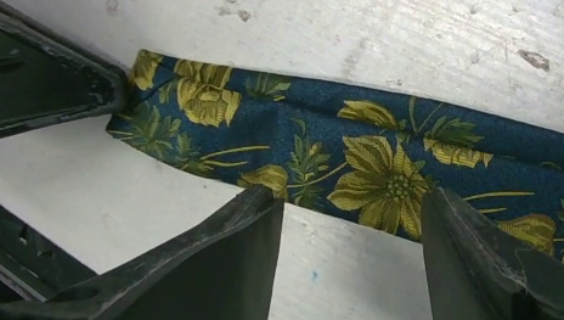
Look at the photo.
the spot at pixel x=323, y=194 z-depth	19.6 cm
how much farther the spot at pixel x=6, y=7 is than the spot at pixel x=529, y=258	11.2 cm
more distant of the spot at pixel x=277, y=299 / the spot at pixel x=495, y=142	The spot at pixel x=277, y=299
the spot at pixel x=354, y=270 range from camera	19.4 cm
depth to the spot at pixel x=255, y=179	20.8 cm
